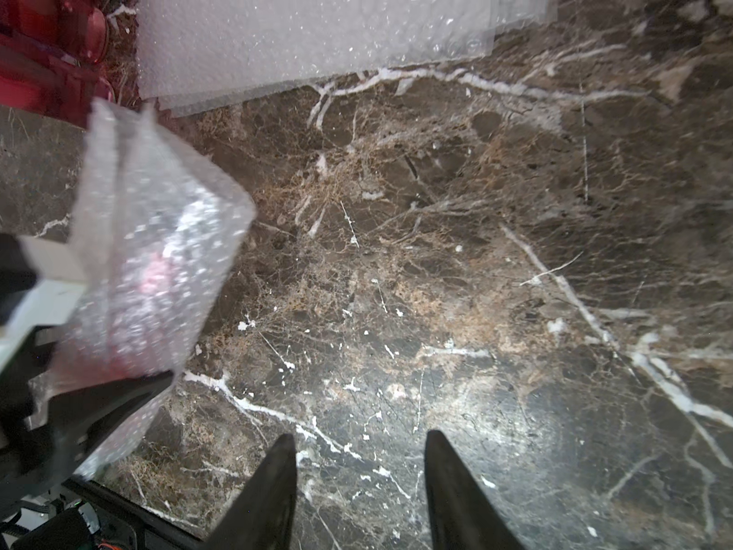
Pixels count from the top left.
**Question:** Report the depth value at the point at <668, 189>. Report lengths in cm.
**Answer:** Somewhere near 15.8 cm.

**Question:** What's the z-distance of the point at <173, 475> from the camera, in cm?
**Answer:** I'd say 32.7 cm.

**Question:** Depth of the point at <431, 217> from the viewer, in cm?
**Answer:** Around 20.3 cm.

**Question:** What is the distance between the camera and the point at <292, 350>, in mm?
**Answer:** I'd estimate 253 mm.

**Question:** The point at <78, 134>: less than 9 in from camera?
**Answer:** no

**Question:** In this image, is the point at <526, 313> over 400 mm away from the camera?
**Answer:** no

